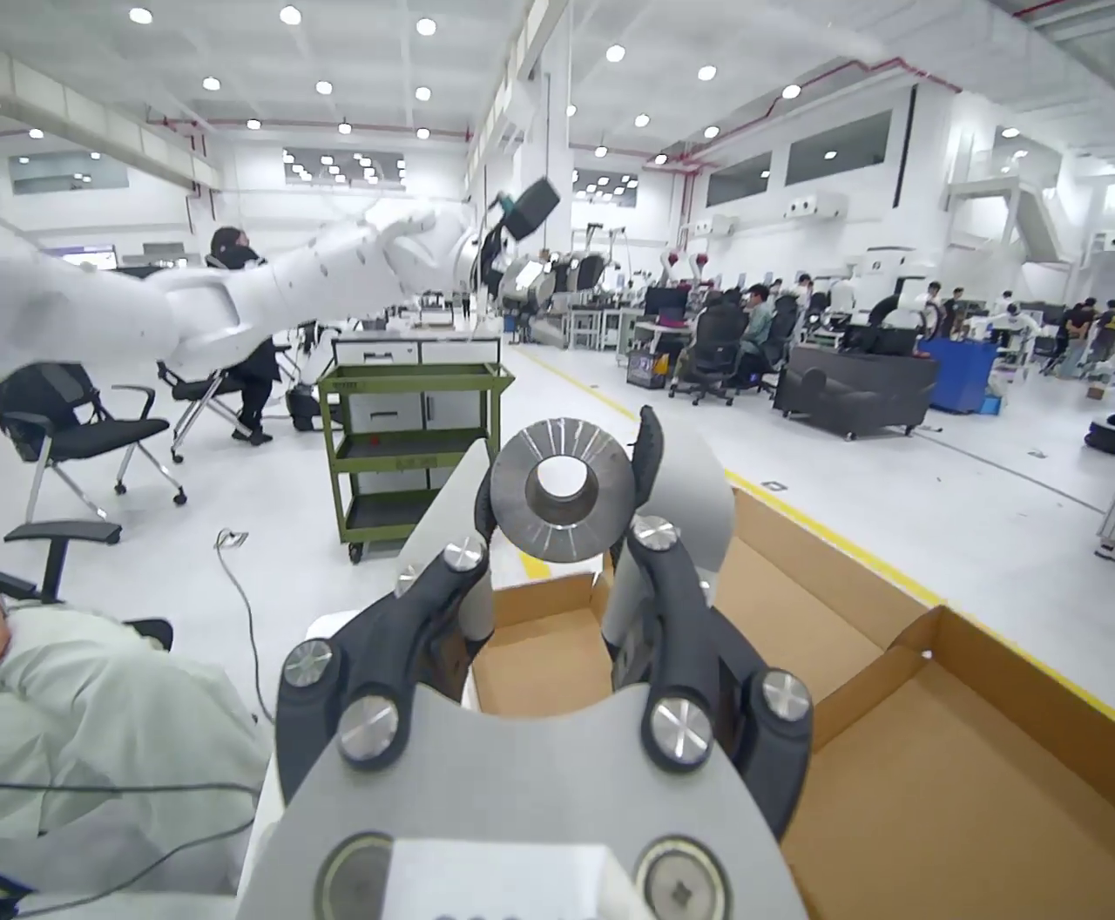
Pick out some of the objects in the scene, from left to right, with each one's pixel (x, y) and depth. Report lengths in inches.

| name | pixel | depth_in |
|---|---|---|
| white drawer cabinet | [362, 351] | 68.8 |
| green tool cart | [394, 434] | 72.8 |
| white drawer cabinet | [401, 412] | 73.0 |
| white drawer cabinet | [414, 479] | 79.9 |
| white drawer cabinet | [444, 410] | 74.1 |
| white drawer cabinet | [481, 350] | 72.0 |
| computer monitor | [670, 314] | 179.8 |
| black office chair | [715, 350] | 168.5 |
| black office chair | [778, 343] | 171.1 |
| blue box | [965, 367] | 143.7 |

